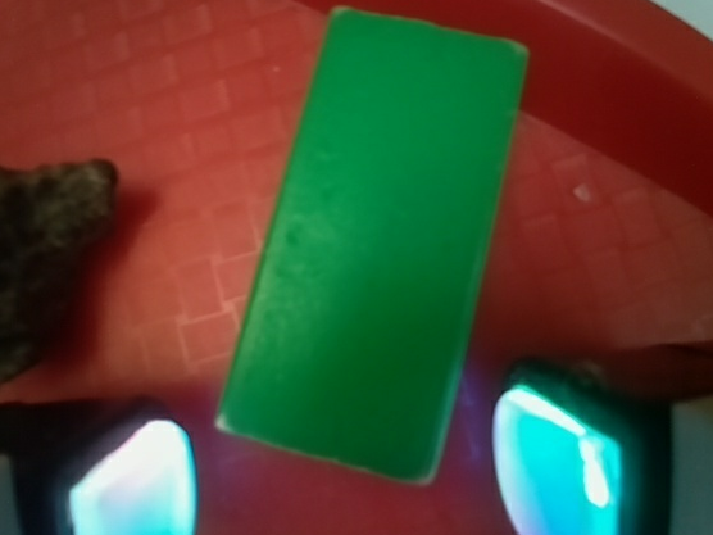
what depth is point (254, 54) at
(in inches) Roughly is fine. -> 3 in
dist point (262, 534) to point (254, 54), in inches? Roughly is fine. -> 3 in
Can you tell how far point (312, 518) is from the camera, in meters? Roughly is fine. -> 0.07 m
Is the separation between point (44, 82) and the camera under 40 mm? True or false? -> false
